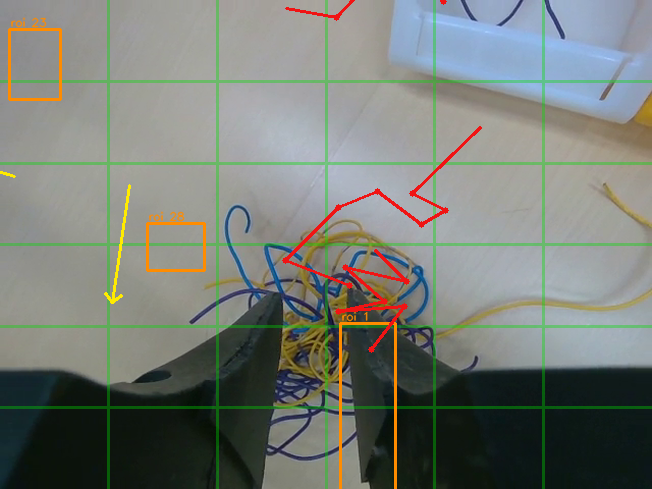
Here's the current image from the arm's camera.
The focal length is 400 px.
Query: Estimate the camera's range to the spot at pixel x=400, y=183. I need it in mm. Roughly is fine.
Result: 242
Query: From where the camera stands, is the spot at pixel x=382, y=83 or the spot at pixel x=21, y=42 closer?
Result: spot at pixel x=382, y=83
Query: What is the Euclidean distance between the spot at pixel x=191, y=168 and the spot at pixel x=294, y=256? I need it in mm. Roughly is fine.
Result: 100
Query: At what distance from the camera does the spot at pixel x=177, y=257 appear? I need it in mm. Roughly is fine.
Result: 280
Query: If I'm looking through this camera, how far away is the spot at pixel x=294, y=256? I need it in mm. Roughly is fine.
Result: 254
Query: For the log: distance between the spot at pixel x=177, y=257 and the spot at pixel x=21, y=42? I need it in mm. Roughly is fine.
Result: 236
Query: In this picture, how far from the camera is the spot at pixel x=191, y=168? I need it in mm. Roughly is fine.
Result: 281
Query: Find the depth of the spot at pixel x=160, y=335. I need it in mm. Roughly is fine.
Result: 281
